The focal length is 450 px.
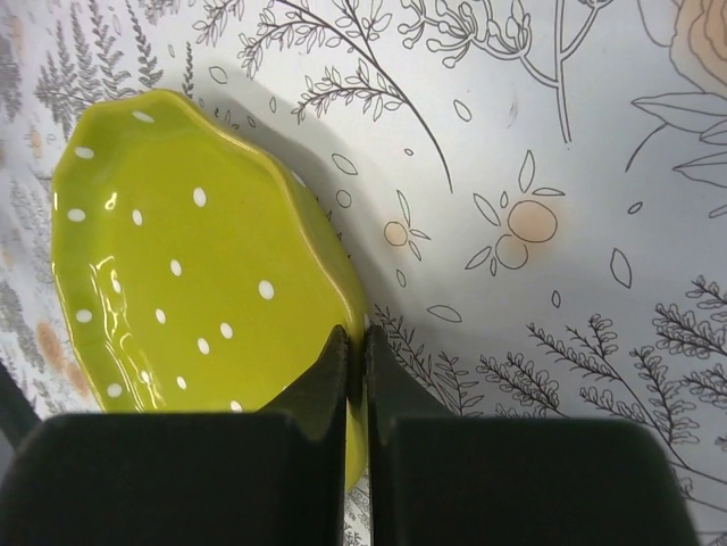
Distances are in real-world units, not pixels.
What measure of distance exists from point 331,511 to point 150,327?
19.2 cm

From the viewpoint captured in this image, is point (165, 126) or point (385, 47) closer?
point (385, 47)

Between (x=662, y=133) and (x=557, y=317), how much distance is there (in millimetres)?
50

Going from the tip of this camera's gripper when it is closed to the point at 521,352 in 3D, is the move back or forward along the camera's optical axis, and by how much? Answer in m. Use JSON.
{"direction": "back", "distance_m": 0.021}

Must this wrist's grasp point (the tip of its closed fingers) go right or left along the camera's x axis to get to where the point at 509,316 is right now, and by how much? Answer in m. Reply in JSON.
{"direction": "right", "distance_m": 0.043}

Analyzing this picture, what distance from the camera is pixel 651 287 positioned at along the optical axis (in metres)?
0.106

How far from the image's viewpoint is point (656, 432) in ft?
0.373

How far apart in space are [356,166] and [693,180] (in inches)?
3.53

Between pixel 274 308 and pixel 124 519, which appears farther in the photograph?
pixel 274 308

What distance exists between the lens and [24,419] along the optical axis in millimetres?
434

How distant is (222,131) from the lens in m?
0.153

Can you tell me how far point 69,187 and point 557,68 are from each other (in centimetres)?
21.3

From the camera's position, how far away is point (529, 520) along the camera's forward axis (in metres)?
0.029

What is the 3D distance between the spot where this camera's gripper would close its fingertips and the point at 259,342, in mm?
51

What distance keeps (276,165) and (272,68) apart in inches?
1.49

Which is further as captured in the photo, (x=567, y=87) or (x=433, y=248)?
(x=433, y=248)

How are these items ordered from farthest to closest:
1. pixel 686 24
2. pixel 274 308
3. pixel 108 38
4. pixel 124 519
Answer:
pixel 108 38 > pixel 274 308 > pixel 686 24 > pixel 124 519

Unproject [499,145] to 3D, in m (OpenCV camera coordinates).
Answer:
(0.036, -0.035, 0.117)

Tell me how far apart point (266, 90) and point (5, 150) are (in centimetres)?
25.1

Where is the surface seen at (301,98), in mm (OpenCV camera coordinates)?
(-21, -60, 149)

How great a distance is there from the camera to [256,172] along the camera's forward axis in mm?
157

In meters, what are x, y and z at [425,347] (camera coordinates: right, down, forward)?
(0.020, 0.023, 0.147)

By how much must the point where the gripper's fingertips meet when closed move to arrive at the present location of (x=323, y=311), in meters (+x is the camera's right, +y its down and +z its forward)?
(-0.013, -0.008, 0.006)

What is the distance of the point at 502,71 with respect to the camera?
0.112 meters

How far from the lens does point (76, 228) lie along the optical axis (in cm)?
22.3

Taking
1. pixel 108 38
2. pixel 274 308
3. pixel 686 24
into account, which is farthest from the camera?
pixel 108 38

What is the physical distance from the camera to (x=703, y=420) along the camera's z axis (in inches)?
4.21
